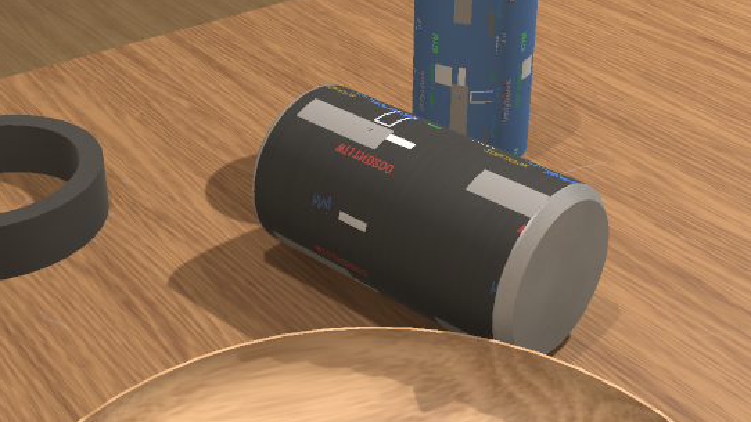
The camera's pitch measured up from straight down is 58 deg.
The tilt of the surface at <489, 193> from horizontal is 22 deg.
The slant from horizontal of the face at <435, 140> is 2 deg.
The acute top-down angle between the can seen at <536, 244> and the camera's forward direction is 49 deg.
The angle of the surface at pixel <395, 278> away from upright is 9 deg.
